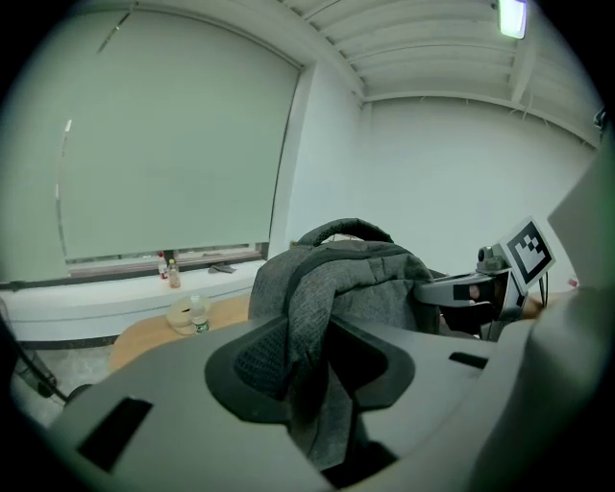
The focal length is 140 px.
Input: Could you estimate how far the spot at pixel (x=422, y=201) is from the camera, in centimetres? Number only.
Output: 162.5
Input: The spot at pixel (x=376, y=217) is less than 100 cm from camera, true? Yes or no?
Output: no
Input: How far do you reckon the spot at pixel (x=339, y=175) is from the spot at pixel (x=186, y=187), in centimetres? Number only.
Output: 177.4
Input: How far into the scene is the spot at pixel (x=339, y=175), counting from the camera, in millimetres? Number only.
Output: 1884
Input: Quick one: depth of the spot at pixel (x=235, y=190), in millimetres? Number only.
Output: 1203
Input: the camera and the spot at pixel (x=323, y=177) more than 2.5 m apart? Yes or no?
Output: no
